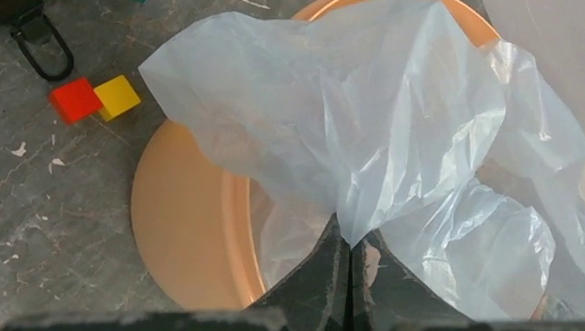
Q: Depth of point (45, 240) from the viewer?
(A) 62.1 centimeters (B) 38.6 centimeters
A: B
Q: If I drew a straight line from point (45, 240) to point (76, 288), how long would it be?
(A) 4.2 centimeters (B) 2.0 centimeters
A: A
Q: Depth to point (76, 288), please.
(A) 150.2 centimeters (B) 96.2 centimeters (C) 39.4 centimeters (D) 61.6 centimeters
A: C
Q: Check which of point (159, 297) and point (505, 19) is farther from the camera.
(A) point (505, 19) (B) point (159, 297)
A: A
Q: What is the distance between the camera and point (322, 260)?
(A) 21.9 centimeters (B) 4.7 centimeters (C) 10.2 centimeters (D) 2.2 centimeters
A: C
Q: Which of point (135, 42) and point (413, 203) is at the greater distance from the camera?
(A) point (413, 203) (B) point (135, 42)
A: B
